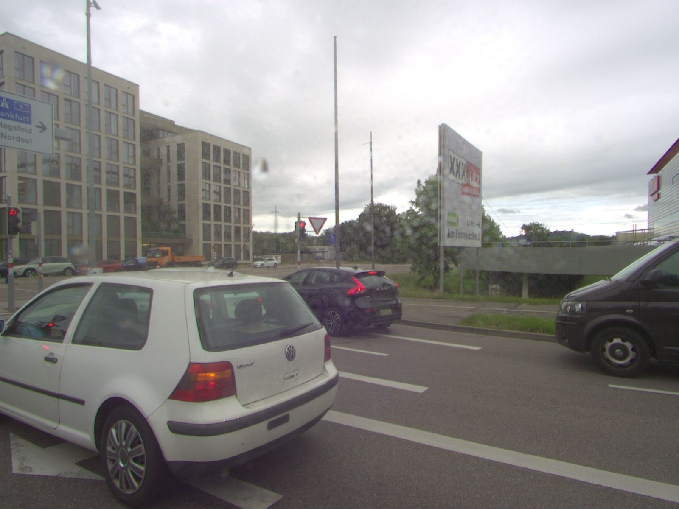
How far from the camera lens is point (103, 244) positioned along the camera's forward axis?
5779 cm

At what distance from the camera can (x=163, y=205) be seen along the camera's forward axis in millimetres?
78032

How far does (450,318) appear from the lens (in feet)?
34.5

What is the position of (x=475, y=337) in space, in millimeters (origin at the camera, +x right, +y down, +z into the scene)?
(2872, 1687, 8788)

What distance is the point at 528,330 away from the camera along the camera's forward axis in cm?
888

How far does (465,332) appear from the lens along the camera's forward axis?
9.42 metres

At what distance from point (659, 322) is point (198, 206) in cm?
7484

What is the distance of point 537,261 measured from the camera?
21.3 meters

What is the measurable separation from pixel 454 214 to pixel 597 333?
33.1ft

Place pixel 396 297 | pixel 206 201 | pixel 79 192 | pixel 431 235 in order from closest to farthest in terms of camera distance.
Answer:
pixel 396 297 < pixel 431 235 < pixel 79 192 < pixel 206 201

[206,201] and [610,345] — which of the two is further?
[206,201]

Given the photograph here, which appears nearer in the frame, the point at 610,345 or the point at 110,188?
the point at 610,345

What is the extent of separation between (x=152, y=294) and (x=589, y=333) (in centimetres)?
585

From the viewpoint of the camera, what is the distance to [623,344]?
5742 mm

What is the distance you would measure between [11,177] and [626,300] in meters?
60.7

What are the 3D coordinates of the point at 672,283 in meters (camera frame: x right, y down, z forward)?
(4.42, 0.38, 5.59)

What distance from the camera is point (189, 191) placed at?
7489cm

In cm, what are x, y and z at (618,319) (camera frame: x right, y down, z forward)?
(382, 86, 574)

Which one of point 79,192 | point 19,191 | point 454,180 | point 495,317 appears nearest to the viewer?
point 495,317

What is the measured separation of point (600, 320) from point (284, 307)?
4.77 meters

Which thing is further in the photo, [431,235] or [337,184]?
[431,235]

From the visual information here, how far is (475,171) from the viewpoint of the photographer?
59.9ft

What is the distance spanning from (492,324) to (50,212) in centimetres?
5867
